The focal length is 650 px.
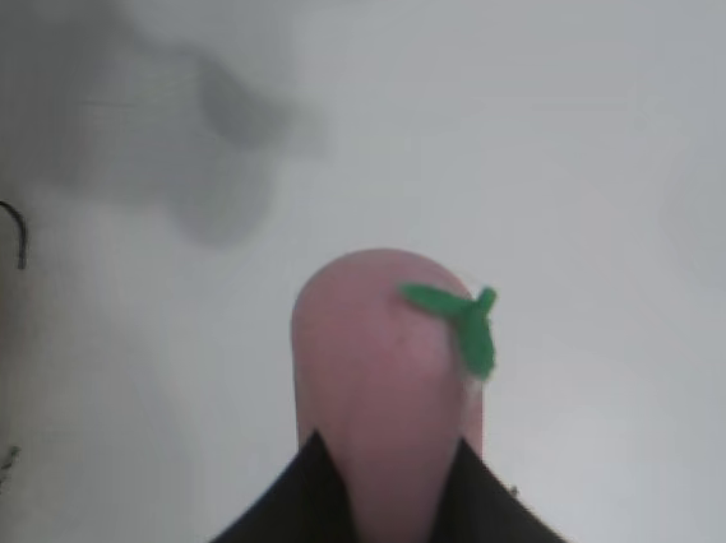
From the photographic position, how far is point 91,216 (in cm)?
35.2

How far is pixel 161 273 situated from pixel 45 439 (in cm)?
9.9

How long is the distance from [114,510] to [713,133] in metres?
0.379

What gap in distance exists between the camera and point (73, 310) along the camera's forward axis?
1.134ft

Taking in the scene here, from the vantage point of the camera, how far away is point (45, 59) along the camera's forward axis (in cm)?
36.3

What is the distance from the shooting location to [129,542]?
0.332m

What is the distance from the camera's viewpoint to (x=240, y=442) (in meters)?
0.339

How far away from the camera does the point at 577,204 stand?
0.360 meters

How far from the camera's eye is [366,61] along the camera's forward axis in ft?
1.209

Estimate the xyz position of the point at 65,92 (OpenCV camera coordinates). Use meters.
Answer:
(-0.160, -0.097, 0.360)

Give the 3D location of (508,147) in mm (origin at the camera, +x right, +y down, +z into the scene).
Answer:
(81, -70, 364)

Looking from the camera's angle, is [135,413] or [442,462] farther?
[135,413]

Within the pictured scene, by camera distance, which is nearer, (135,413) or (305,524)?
(305,524)

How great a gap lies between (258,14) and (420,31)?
0.301ft

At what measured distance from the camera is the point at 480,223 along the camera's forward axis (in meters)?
0.358

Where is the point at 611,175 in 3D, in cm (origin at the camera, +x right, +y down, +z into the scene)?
(13.9, -5.4, 36.3)

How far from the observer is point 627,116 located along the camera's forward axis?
1.206 ft

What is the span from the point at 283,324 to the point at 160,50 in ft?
0.546

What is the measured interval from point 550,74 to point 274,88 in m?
0.156

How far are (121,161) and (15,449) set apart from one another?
0.156 m
